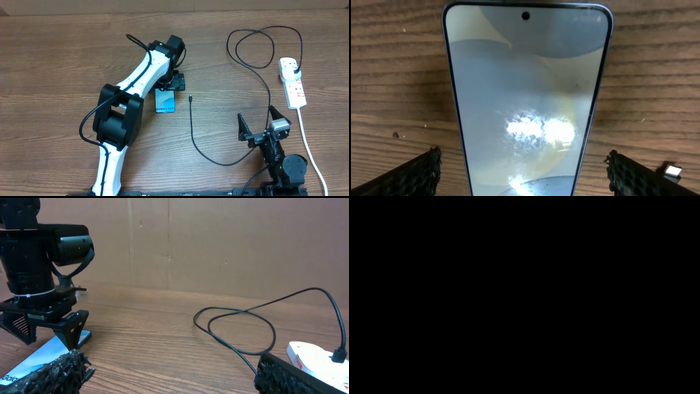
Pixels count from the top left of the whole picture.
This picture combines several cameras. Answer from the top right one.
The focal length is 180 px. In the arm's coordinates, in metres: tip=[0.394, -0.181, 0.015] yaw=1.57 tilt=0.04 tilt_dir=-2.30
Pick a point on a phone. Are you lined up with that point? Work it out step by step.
Phone: at (526, 98)
Where the gripper would land: (525, 144)
Gap right in the picture ≈ 0.000 m
Gap up in the picture ≈ 0.031 m
Picture right, in the arm's axes = (cos(yaw), sin(yaw)) = (cos(1.57), sin(1.57)) = (0.001, 1.000)
Picture up, in the arm's axes = (-sin(yaw), cos(yaw)) = (-1.000, 0.001)
Move = gap right × picture right + gap up × picture up = 0.000 × (0.001, 1.000) + 0.031 × (-1.000, 0.001) = (-0.031, 0.000) m
Goal = tip + move = (0.394, -0.181) + (-0.031, 0.000) = (0.363, -0.181) m
Length of the move = √((-0.031)² + 0.000²) = 0.031 m
Lined up (within 0.02 m)? 0.031 ≥ 0.02, so no
